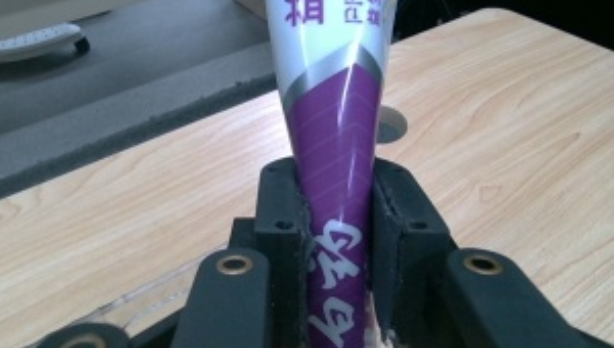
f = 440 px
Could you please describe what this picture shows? A black gripper is holding a purple and white tube with printed characters over a light wood-grain surface.
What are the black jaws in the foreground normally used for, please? They are normally used for gripping and holding objects.
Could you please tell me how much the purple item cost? Sorry, I can't tell its price.
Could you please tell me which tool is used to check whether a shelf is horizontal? A spirit level.
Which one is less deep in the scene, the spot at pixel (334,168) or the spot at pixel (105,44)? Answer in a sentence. Between the spot at pixel (334,168) and the spot at pixel (105,44), the one that comes first in depth is the spot at pixel (334,168).
